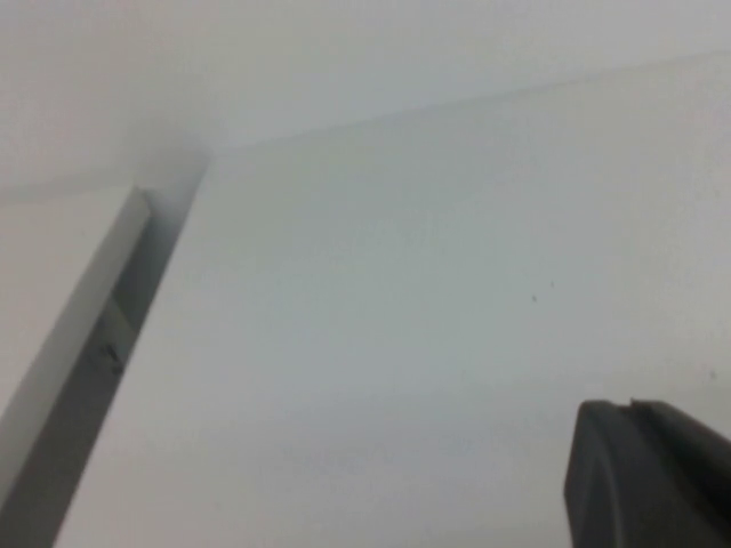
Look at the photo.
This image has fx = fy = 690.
> How much further away from here is point (292, 233) than point (604, 260)? Answer in centimeters.
11.5cm.
> Which is closer: point (2, 371), point (395, 502)?
Point (395, 502).
> How far from point (557, 154) is point (604, 260)? Answer in centimeters.
12.7cm.
> Give the depth of point (359, 104) relative to the camera. Answer in centimeters.
64.5cm.
> Give the depth of point (557, 154) relative to the camera. Answer in centimeters.
48.6cm.
> What's the depth to point (205, 307)? Answer in centimeters.
45.5cm.
